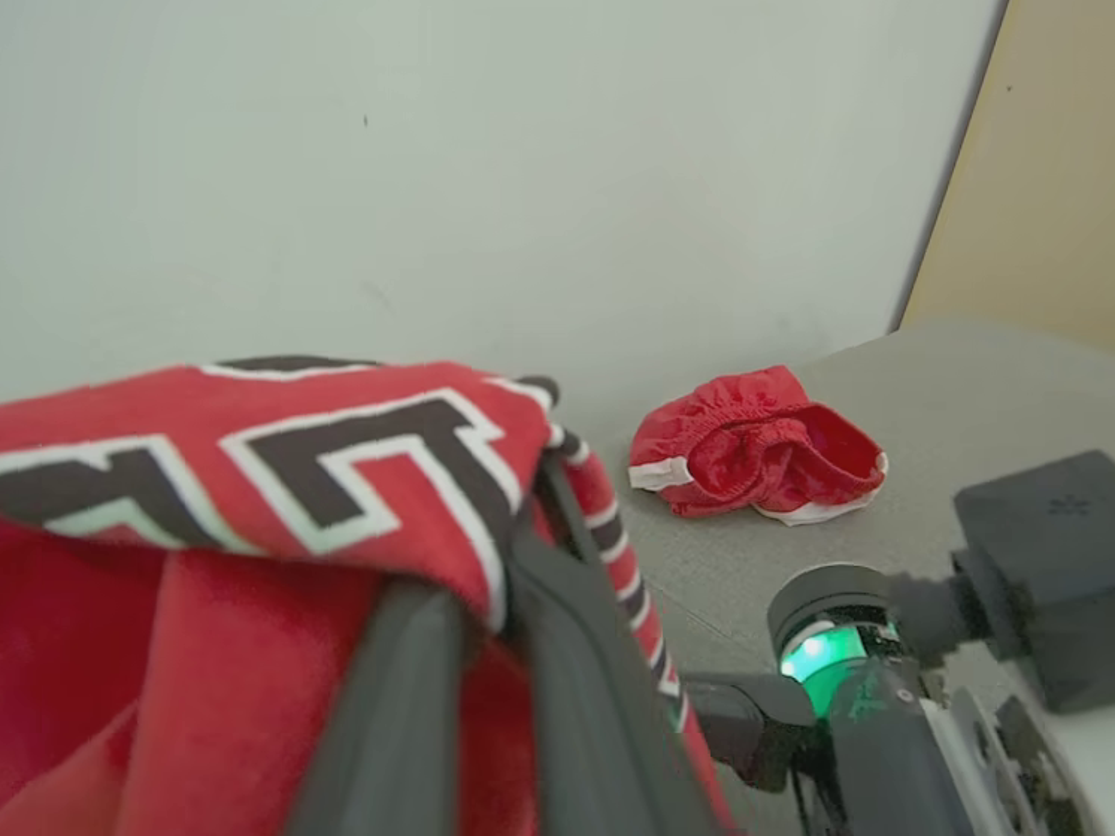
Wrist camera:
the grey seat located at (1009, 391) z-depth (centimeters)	78.1
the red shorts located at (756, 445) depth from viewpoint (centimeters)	54.0
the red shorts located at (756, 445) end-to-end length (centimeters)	18.2
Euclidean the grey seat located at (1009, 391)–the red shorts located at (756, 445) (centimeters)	44.9
